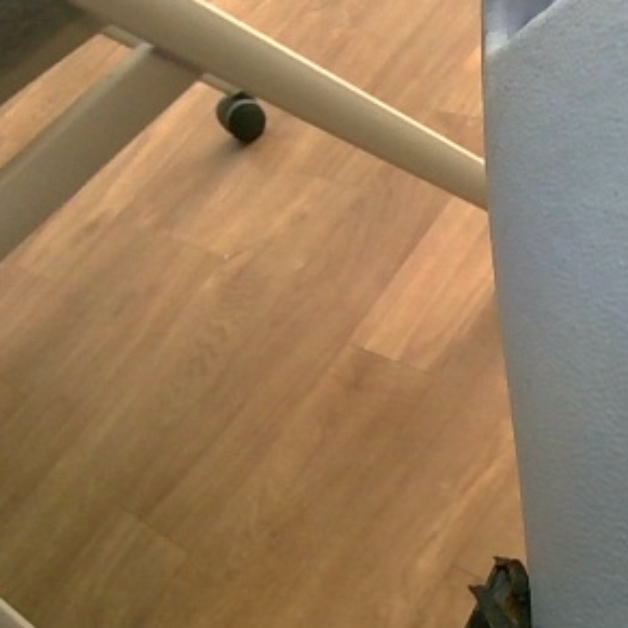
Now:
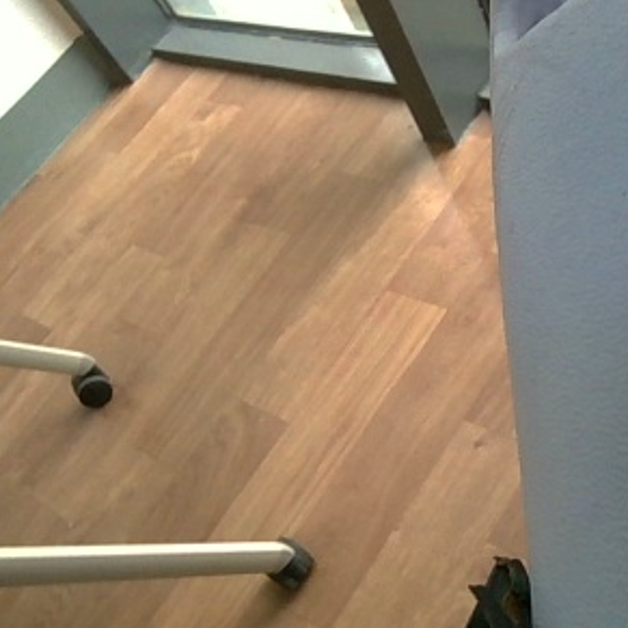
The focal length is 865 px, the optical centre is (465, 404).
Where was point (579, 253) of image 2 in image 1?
moved
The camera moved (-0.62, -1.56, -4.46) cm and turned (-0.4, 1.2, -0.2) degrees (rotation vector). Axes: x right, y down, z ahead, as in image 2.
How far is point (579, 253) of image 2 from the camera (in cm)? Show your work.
In image 1: it moved, so can't triangulate
Depth by eye ≈ 7.4 cm
